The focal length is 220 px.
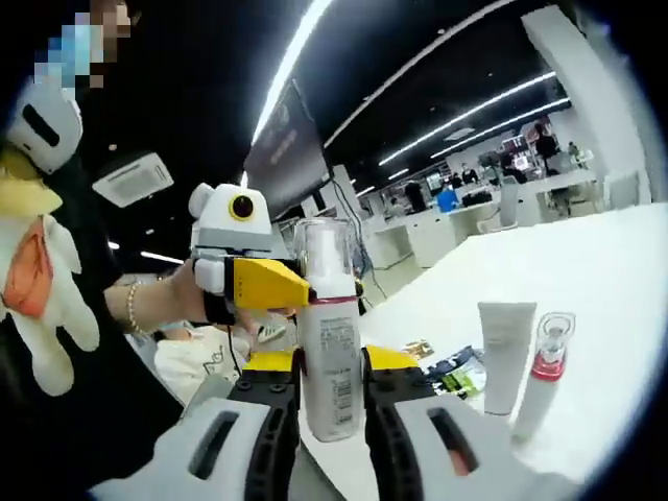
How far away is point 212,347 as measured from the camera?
717 millimetres

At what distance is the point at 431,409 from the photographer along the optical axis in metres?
0.051

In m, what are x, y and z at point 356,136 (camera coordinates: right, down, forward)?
(0.499, -2.258, 3.890)

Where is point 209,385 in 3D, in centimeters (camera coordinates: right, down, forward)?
(-19.2, 21.2, 26.3)

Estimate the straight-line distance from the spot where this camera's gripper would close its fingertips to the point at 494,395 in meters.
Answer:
0.204

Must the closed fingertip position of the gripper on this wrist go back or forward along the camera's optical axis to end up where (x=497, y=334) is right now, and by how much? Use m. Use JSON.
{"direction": "forward", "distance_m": 0.025}

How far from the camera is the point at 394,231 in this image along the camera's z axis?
386.2 centimetres

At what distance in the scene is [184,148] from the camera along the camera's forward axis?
2210 millimetres

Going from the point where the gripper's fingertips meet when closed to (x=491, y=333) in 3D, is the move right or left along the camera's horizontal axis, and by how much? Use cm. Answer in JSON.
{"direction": "right", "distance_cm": 14.1}

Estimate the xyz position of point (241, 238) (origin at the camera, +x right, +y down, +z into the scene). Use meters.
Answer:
(-0.082, -0.012, 0.192)

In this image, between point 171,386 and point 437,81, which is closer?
point 171,386

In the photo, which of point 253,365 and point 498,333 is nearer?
point 253,365

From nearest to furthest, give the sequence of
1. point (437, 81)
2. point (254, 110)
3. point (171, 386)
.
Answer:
point (171, 386) → point (254, 110) → point (437, 81)

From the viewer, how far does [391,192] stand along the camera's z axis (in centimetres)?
532.5

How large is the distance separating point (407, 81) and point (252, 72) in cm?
218.7

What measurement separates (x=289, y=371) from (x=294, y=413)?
0.020 meters

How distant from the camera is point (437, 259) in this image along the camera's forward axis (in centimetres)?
277.1

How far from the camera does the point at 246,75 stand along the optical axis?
5.120 feet

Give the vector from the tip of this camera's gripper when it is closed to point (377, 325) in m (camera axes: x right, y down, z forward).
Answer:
(0.124, 0.159, 0.483)

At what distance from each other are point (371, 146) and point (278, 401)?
201.59 inches

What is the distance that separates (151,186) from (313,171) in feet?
10.018

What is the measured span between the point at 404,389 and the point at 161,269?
19.771 ft

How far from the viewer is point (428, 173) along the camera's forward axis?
5150 millimetres

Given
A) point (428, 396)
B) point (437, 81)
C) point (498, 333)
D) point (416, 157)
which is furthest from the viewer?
point (416, 157)

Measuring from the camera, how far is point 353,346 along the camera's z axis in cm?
9.8

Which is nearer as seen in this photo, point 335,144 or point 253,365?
point 253,365

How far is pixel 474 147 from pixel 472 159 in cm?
32.0
